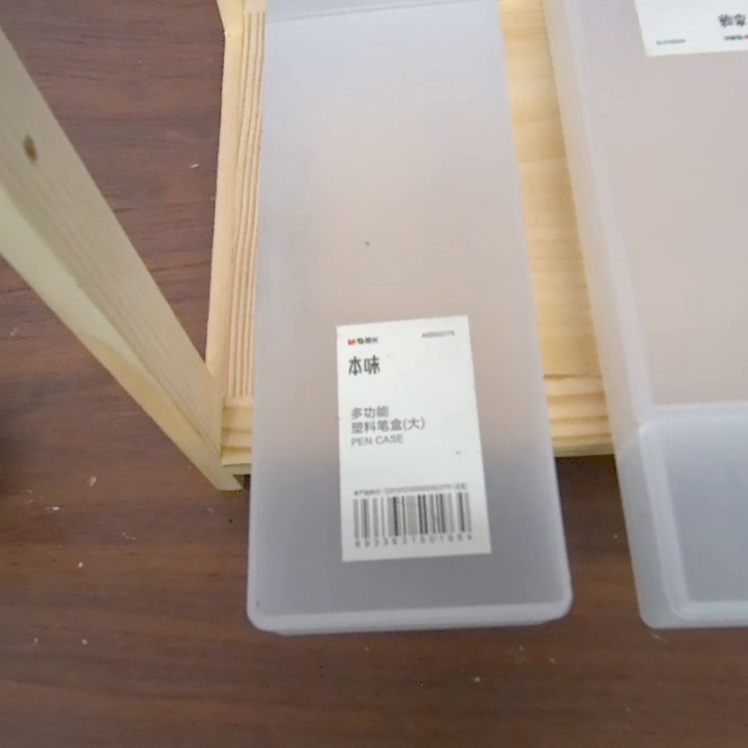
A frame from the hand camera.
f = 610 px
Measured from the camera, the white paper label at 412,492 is 13.5 cm away.
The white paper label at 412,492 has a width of 3.2 cm.
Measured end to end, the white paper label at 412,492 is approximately 5.4 cm.
